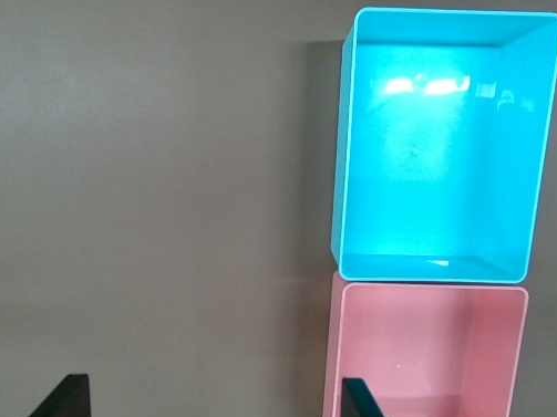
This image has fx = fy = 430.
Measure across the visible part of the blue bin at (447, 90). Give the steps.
True size: about 32.3 cm
Edges: (438, 280), (454, 10)
Size in pixels = sqrt((454 - 438)^2 + (280 - 10)^2) = 270 px
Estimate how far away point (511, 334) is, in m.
0.57
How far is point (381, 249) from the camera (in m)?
0.63
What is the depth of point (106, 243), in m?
0.63
